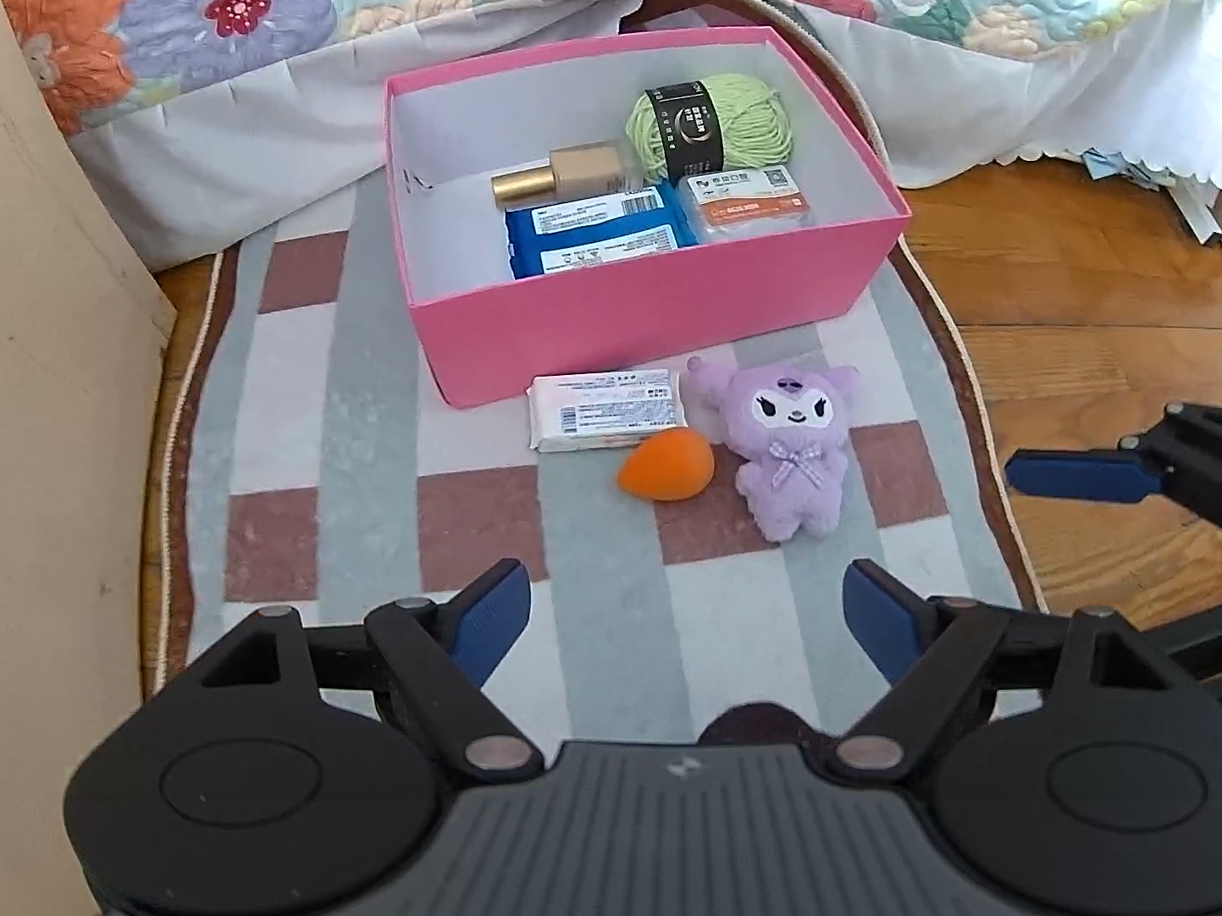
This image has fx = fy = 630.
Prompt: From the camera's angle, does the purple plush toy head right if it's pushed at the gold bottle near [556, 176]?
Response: no

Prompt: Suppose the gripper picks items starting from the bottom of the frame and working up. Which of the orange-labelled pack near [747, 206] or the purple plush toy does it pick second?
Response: the orange-labelled pack

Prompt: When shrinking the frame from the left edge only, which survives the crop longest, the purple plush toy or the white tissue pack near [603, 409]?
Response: the purple plush toy

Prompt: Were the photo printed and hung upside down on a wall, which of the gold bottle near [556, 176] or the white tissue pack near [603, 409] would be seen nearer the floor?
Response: the gold bottle

